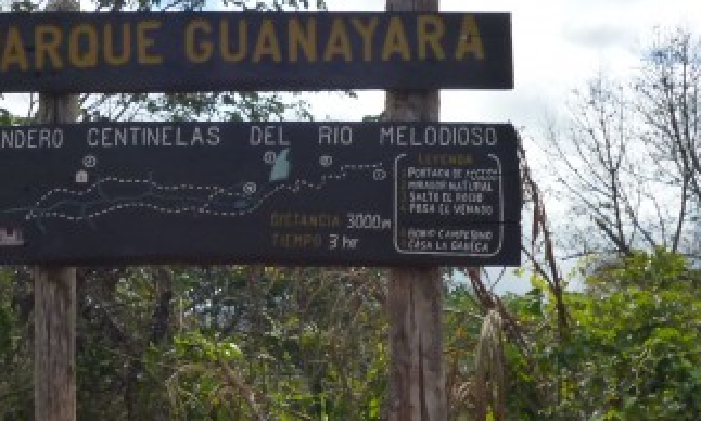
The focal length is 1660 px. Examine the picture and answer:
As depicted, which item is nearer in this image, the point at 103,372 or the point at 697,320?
the point at 697,320

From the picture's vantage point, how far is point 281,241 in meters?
5.92

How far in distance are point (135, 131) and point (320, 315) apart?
6445mm

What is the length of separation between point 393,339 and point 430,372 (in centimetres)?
17

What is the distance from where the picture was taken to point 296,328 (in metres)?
11.8

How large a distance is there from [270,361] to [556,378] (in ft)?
14.6

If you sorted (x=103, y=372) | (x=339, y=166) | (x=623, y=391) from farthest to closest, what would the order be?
1. (x=103, y=372)
2. (x=623, y=391)
3. (x=339, y=166)

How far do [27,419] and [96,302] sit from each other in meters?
1.14

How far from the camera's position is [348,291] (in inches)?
411

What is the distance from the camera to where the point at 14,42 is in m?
6.11

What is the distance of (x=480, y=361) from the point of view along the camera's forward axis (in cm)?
719

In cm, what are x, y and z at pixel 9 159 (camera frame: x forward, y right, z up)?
(605, -125, 19)

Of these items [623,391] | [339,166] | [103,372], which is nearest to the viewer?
[339,166]

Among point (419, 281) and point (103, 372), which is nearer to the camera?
point (419, 281)

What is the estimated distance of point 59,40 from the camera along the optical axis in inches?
240

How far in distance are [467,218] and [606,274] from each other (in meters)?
2.04

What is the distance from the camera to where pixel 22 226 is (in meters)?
6.02

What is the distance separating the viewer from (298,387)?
10.5 meters

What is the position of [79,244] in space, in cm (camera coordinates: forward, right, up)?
(599, -99, -12)

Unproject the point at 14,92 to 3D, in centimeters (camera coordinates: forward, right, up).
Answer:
(623, -128, 45)

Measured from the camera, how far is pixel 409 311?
5.98 metres

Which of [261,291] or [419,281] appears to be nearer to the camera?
[419,281]

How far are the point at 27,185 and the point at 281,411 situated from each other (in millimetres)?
2933
